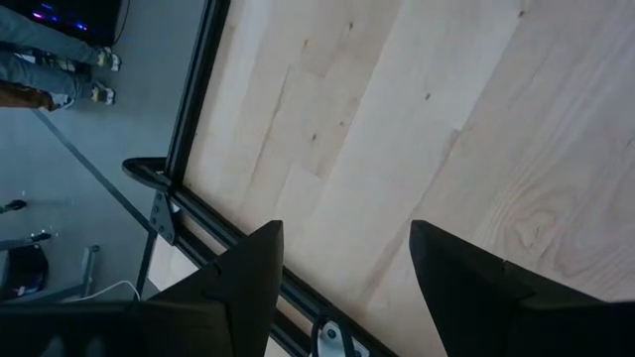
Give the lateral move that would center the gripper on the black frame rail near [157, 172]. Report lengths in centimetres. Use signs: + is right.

-24

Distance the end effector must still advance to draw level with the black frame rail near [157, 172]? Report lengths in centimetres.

33

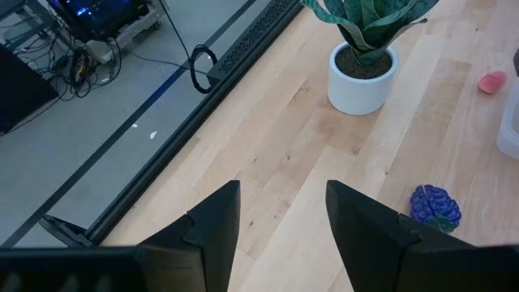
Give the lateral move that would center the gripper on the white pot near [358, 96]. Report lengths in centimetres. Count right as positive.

+13

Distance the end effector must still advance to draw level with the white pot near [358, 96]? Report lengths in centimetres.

29

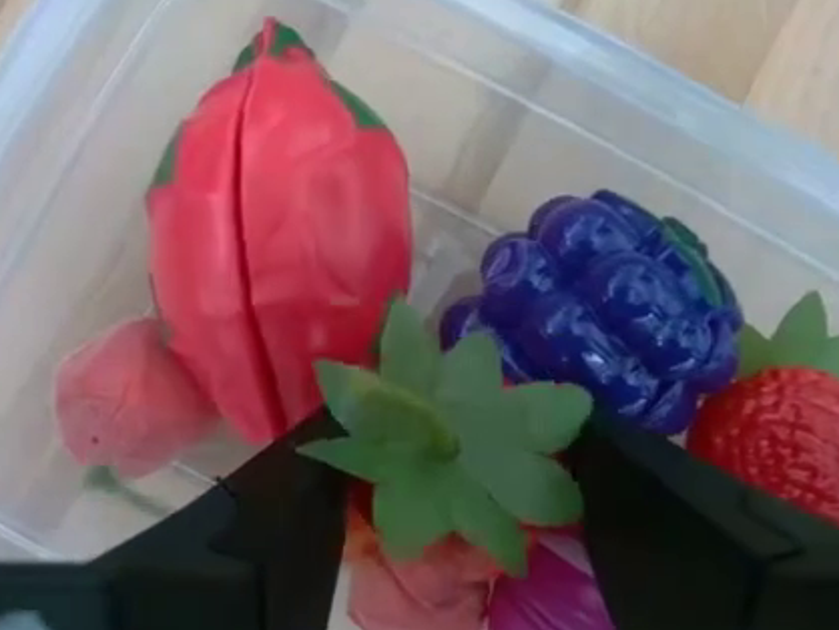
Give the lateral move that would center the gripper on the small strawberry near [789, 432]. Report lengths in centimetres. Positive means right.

+5

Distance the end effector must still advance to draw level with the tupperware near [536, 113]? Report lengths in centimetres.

7

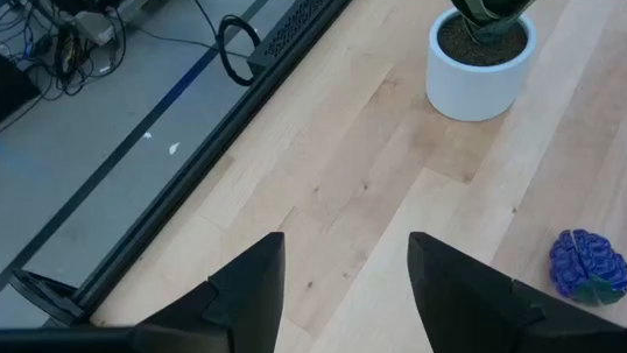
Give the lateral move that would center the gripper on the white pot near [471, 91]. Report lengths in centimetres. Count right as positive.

+14

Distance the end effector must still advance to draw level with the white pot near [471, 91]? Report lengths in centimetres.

27

